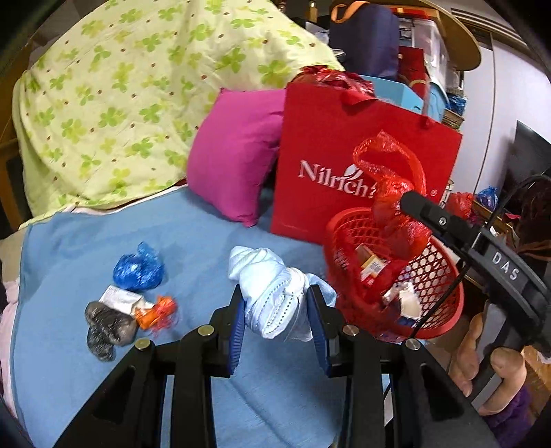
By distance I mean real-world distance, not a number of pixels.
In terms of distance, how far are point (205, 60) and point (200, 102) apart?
176 mm

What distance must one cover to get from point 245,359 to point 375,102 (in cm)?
40.9

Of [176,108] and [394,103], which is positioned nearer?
[394,103]

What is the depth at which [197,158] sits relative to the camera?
560 mm

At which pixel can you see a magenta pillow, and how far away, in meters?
(238,152), 0.458 meters

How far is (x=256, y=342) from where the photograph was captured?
279 mm

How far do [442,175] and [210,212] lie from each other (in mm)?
563

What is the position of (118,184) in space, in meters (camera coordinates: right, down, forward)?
(-0.608, -0.203, 0.642)

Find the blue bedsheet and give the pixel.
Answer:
[83,248]

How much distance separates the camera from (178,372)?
0.053 m

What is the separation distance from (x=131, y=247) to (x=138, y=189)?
378 mm

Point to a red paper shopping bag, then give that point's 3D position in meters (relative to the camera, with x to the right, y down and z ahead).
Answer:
[344, 145], at (0.111, -0.145, 0.301)

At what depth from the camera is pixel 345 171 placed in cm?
32.8

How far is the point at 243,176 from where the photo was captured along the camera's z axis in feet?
1.553

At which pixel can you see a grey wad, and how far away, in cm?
[107, 327], 22.3 cm

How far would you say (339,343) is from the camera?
0.241ft

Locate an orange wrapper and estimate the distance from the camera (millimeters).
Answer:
[157,312], 274 millimeters

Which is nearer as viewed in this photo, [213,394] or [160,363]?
[160,363]

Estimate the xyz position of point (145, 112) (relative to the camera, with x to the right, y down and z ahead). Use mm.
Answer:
(-568, -547, 682)

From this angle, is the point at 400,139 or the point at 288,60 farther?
the point at 288,60

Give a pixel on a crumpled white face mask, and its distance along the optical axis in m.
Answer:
(272,293), 0.111 m

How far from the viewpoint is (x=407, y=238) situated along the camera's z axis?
14.2cm

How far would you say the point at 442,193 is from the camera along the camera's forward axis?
314mm
